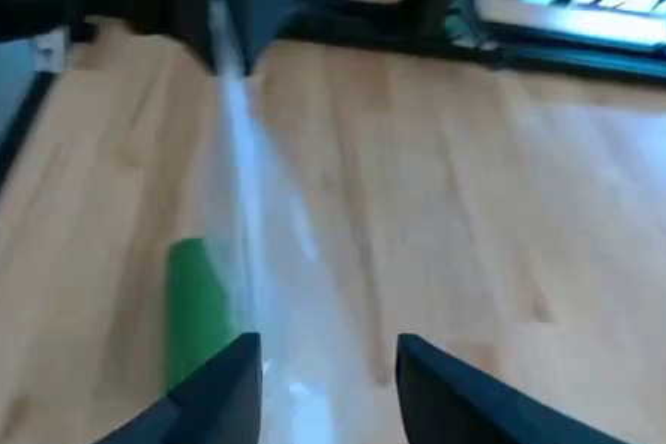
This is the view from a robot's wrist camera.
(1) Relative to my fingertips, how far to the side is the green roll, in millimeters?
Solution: 59 millimeters left
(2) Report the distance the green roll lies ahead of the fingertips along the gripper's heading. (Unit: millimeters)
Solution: 142 millimeters
